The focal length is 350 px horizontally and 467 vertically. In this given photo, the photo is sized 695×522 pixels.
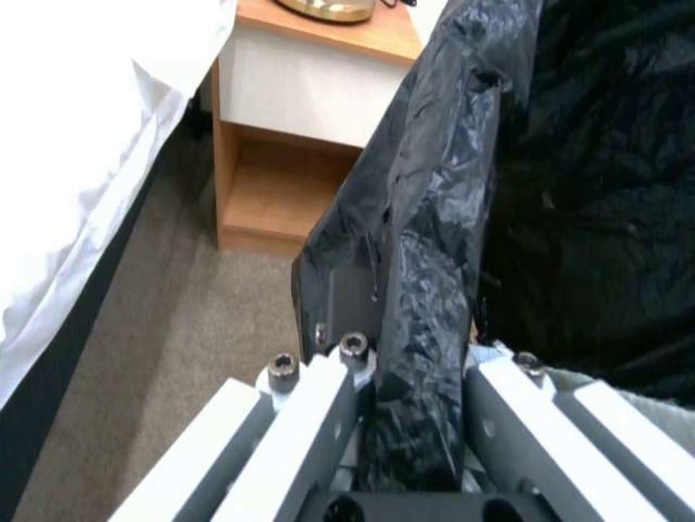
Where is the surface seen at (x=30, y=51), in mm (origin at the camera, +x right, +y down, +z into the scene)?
(-227, -114, 252)

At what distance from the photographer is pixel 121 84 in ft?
1.094

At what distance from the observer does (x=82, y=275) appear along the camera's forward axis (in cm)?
32.4

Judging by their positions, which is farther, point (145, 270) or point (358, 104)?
point (145, 270)

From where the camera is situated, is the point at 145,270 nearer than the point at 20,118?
No

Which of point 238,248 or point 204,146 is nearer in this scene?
point 238,248

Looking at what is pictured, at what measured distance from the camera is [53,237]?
0.255 m

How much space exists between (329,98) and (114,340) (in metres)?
0.544

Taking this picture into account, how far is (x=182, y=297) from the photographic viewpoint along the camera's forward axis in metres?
0.766

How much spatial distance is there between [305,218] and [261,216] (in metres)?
0.107

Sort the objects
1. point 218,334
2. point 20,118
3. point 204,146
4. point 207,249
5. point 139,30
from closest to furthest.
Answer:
point 20,118 < point 139,30 < point 218,334 < point 207,249 < point 204,146

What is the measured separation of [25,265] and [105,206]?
0.111 meters

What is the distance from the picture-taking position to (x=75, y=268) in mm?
311

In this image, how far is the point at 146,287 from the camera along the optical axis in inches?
29.93

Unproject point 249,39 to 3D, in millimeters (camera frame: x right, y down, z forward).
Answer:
(-163, -281, 593)

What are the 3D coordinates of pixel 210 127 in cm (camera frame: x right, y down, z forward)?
(-42.4, -31.5, 110.1)

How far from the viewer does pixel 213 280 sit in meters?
0.809

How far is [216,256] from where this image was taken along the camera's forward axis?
2.780ft

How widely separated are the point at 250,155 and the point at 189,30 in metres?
0.594

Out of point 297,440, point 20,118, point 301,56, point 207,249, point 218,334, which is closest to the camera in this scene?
point 297,440

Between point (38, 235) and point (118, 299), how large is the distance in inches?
21.93

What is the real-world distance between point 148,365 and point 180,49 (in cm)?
47.8

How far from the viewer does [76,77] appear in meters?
0.286
